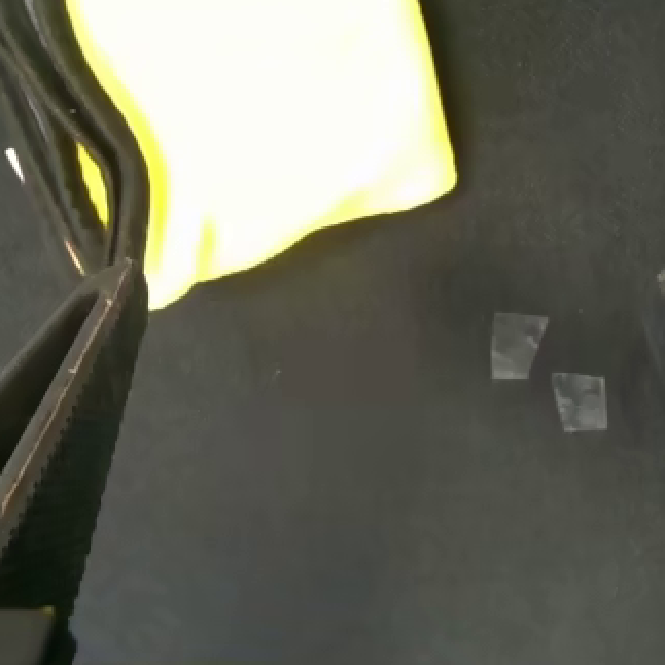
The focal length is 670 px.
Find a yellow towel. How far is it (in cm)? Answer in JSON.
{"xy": [266, 112], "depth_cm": 21.0}
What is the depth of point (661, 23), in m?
0.231
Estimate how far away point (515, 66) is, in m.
0.241
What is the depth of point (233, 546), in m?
0.315
